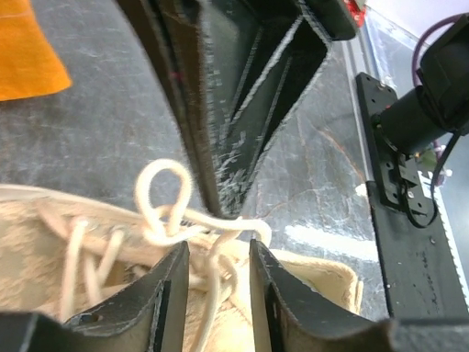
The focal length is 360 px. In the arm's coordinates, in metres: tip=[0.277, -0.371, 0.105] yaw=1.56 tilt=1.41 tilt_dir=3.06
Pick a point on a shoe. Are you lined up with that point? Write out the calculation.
Shoe: pixel (8, 247)
Spot straight below the gripper: (206, 260)
Offset right in the picture ≈ -0.082 m
Offset up in the picture ≈ 0.008 m
Picture right, in the arm's axes = (cos(yaw), sin(yaw)) = (cos(1.56), sin(1.56)) = (0.011, 1.000)
Picture up, in the arm's axes = (-sin(yaw), cos(yaw)) = (-1.000, 0.011)
Move = offset right × picture right + offset up × picture up = -0.082 × (0.011, 1.000) + 0.008 × (-1.000, 0.011) = (-0.009, -0.082) m
New position = tip + move = (0.277, -0.371) + (-0.009, -0.082) = (0.268, -0.453) m
Distance to move = √((-0.009)² + (-0.082)²) = 0.082 m
Lined up (within 0.02 m)? 0.082 ≥ 0.02, so no
